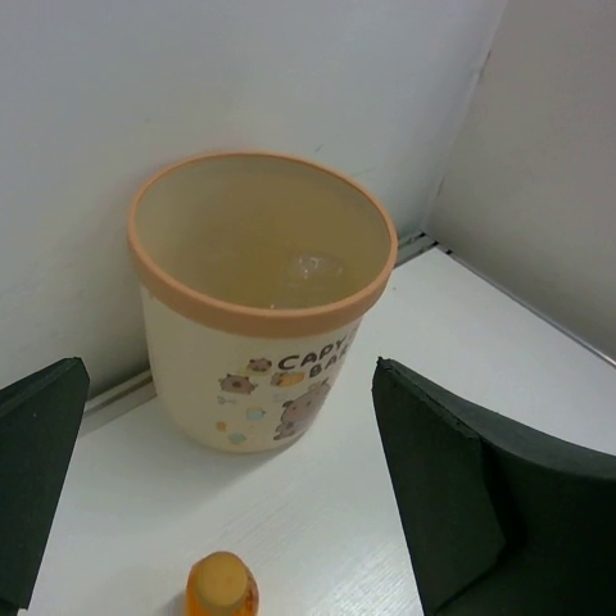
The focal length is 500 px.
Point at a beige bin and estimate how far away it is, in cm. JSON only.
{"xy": [263, 253], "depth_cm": 59.5}
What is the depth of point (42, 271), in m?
0.479
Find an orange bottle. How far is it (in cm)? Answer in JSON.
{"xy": [221, 589], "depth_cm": 35.3}
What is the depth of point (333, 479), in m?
0.546
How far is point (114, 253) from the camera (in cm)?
52.1
